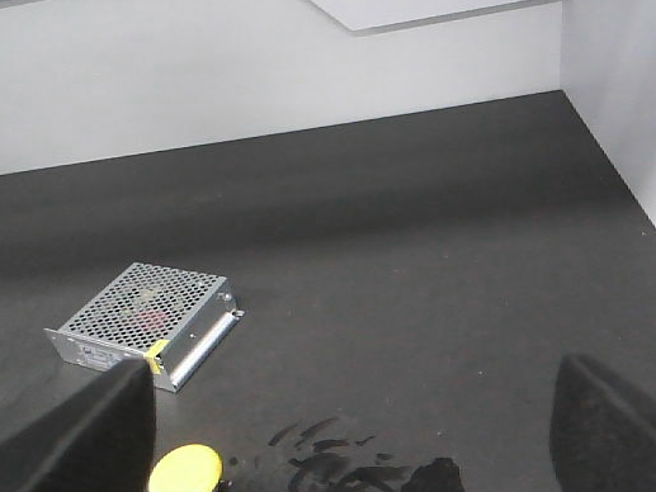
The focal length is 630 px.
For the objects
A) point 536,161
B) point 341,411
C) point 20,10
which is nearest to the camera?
point 341,411

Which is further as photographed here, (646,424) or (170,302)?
(170,302)

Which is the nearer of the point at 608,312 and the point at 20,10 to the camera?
the point at 608,312

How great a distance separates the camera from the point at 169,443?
0.46m

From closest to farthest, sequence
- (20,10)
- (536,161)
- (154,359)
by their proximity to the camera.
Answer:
(154,359), (536,161), (20,10)

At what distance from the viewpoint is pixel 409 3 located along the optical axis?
749mm

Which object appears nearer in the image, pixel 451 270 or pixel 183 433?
pixel 183 433

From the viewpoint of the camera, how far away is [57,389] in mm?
534

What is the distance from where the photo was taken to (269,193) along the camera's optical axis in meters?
0.74

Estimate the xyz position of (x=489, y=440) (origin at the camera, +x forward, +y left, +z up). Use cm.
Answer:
(40.5, -10.4, -12.6)

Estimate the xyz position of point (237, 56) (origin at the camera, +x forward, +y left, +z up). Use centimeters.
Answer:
(82.3, 11.6, 24.6)

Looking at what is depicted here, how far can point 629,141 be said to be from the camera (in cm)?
58.6

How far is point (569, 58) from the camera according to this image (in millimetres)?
766

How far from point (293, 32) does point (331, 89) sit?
89mm

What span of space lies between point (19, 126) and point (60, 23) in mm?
174

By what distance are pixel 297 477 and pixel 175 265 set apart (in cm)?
30.2

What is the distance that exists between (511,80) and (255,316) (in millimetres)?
491

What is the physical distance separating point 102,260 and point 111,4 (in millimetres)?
330

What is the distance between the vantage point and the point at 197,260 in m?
0.65

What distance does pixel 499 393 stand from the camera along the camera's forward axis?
1.426 ft

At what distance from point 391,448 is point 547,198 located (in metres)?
0.32

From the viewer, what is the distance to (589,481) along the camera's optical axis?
104 mm

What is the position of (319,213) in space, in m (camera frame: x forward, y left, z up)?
(0.684, 0.010, 0.035)
